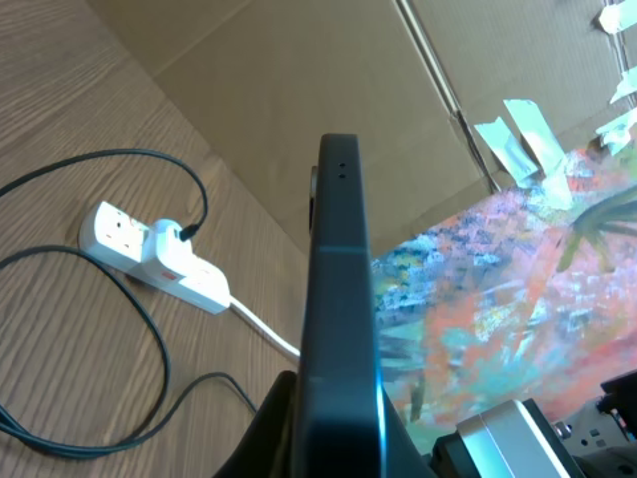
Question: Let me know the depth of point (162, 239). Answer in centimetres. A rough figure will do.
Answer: 46 centimetres

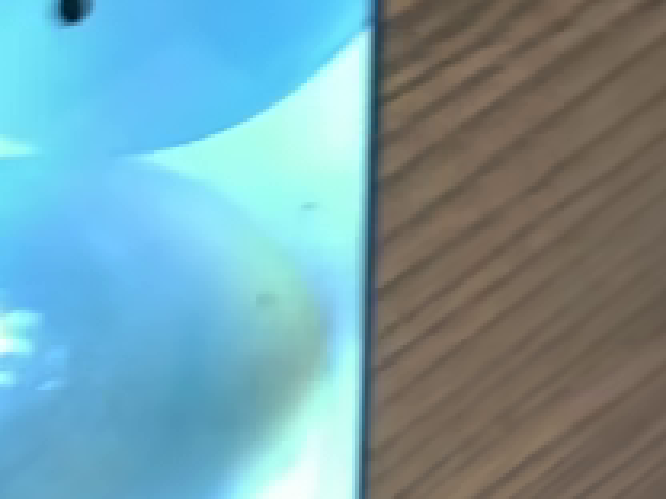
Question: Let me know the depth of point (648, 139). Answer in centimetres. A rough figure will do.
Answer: 19 centimetres

